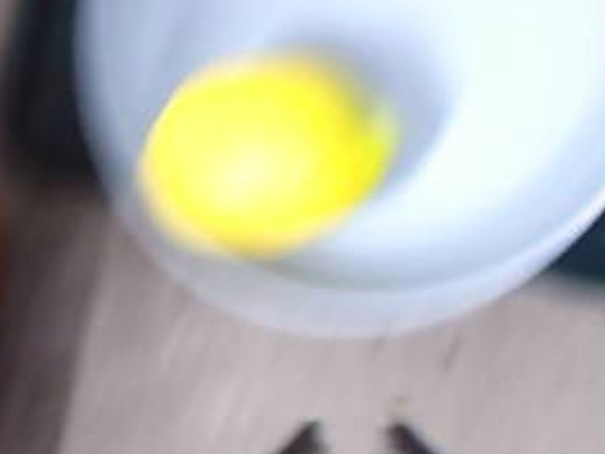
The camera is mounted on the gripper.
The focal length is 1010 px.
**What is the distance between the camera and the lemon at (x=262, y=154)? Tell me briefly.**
Depth: 291 mm.

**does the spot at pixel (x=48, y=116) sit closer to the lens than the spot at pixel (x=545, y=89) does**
no

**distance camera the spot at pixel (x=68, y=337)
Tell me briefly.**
Roughly 386 mm.

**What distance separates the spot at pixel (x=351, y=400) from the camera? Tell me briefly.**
Somewhere near 338 mm.

